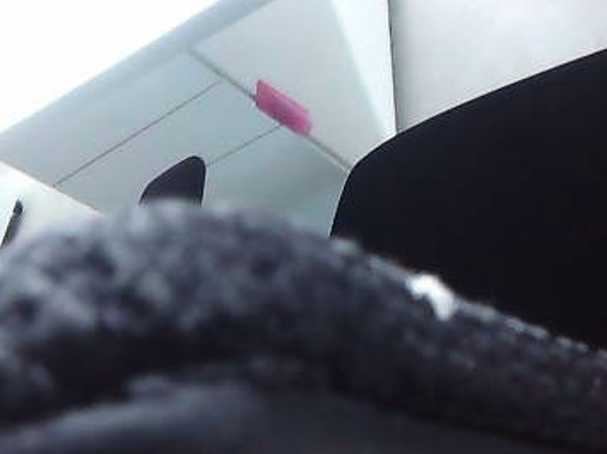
The front-to-back separation from the table at [127, 50] back to the surface at [368, 81] is 0.9 meters.
Judging by eye, the surface at [110, 2] is 0.7 meters from the camera.
The straight-line distance between the table at [127, 50] and the surface at [226, 106] is 0.5 meters.
The surface at [351, 94] has a depth from the camera of 1.4 meters.
Seen from the camera, the surface at [317, 103] lies at a depth of 1.3 meters.
